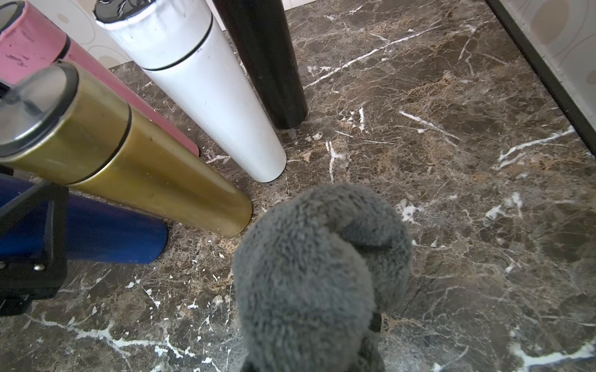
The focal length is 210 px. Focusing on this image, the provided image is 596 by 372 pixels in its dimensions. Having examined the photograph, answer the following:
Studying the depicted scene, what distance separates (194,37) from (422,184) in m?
0.275

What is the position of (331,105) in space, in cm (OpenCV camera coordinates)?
(5.6, -12.0, 33.8)

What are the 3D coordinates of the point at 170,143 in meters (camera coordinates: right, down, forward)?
(-0.100, -0.030, 0.164)

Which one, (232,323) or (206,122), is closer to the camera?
(206,122)

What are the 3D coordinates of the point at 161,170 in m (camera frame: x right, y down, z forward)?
(-0.101, -0.010, 0.155)

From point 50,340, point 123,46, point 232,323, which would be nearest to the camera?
point 123,46

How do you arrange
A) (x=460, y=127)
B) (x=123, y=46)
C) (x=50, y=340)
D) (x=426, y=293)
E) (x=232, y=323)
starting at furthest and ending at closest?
1. (x=50, y=340)
2. (x=460, y=127)
3. (x=232, y=323)
4. (x=426, y=293)
5. (x=123, y=46)

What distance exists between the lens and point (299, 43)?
405 mm

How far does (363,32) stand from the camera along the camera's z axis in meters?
0.377

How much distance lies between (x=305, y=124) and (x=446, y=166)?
0.203 meters

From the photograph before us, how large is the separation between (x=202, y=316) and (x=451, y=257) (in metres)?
0.308

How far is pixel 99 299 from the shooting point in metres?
0.308

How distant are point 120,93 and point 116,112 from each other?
0.517 ft

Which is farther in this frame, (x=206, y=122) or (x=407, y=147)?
(x=407, y=147)

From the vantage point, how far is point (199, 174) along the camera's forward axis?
193mm

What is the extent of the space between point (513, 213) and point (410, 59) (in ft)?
0.818

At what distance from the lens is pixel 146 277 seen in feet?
0.995

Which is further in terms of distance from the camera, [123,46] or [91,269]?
[91,269]

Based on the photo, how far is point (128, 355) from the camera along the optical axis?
271mm

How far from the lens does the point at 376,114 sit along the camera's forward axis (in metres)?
0.314

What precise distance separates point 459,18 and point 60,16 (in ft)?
2.648

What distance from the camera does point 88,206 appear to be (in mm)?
215

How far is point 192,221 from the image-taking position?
21.6 cm
